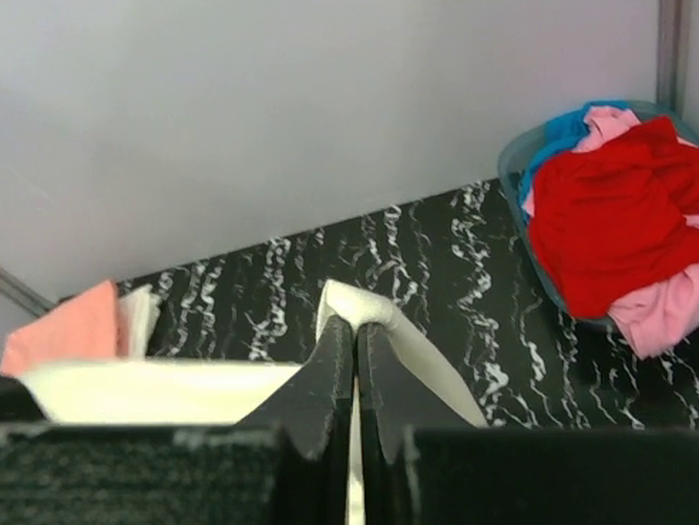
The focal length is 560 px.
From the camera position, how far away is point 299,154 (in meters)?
0.870

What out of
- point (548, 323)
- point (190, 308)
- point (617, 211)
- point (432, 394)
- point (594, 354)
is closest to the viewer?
point (432, 394)

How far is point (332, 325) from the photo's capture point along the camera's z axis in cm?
13.8

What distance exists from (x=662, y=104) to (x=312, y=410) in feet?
2.849

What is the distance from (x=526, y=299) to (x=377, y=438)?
711 mm

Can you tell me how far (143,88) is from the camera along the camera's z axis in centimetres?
77.7

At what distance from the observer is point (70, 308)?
3.243 feet

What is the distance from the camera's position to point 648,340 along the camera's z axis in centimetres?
56.6

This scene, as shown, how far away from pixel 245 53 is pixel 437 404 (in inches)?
28.80

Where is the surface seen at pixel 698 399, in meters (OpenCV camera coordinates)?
(0.377, 0.148, 0.589)

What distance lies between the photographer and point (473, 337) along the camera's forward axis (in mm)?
739

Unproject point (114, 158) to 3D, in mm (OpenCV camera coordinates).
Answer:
(-367, -162, 874)

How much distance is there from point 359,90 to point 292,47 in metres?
0.110

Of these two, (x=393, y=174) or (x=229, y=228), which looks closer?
(x=393, y=174)

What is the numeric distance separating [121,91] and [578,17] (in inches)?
24.51

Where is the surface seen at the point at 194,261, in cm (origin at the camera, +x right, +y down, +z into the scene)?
(-29.4, -0.3, 106.4)

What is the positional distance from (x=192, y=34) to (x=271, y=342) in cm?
45.0

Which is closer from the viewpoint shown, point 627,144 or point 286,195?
point 627,144

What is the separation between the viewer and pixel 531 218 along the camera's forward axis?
0.705 metres

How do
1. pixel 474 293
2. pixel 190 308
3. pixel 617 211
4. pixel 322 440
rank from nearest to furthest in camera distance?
pixel 322 440, pixel 617 211, pixel 474 293, pixel 190 308

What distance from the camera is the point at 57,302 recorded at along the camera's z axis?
1.156m

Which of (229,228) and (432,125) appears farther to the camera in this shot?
(229,228)

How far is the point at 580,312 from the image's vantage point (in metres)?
0.619
